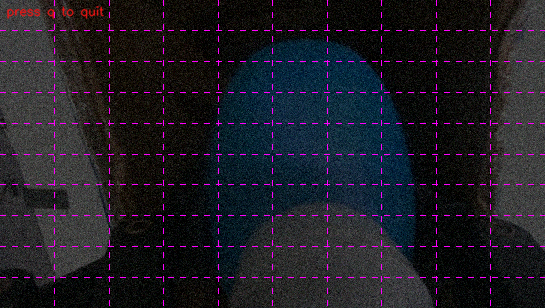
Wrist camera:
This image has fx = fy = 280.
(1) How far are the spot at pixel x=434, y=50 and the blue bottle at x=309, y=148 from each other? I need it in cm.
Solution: approx. 5.8cm
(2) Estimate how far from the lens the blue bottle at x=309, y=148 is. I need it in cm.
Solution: approx. 6.4cm
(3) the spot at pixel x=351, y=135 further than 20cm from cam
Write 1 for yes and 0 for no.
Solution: 0
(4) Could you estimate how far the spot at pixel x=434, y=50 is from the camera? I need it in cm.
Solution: approx. 8.8cm
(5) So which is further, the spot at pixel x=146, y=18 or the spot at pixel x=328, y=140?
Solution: the spot at pixel x=146, y=18
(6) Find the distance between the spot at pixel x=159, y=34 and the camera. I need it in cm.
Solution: approx. 11.0cm
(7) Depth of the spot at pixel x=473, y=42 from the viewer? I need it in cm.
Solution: approx. 6.8cm
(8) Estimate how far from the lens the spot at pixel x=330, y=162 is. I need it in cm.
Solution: approx. 6.4cm
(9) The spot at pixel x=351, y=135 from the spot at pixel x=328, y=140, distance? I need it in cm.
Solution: approx. 0.6cm
